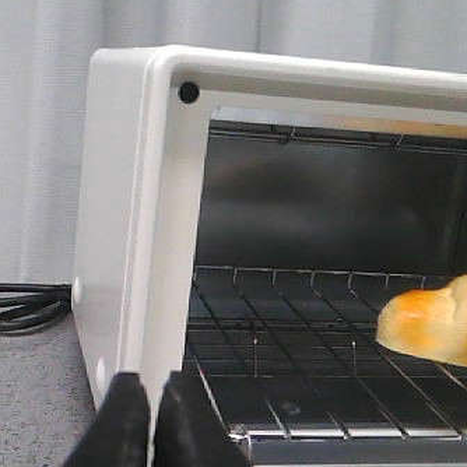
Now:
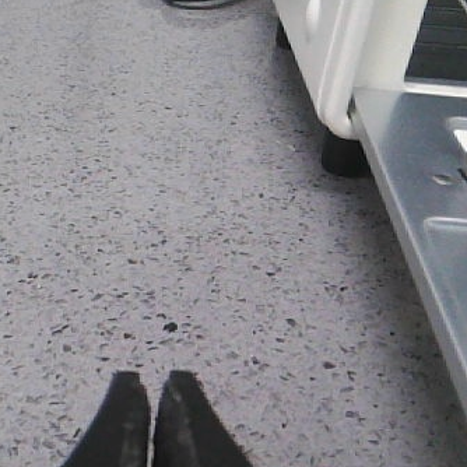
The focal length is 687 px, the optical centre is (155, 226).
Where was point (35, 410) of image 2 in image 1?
out of view
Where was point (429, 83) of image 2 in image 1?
hidden
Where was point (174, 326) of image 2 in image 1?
out of view
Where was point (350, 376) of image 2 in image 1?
out of view
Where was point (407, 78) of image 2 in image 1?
hidden
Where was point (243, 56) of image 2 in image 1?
[58, 385]
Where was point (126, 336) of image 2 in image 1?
out of view
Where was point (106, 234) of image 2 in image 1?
out of view
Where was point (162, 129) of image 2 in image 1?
out of view
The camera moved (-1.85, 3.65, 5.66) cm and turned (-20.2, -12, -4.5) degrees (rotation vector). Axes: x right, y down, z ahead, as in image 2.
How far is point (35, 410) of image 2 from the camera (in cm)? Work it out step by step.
Match in image 1: out of view, so can't triangulate
Depth ≈ 17.0 cm
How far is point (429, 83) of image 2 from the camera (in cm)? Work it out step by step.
Match in image 1: hidden, so can't triangulate
Depth ≈ 25.2 cm
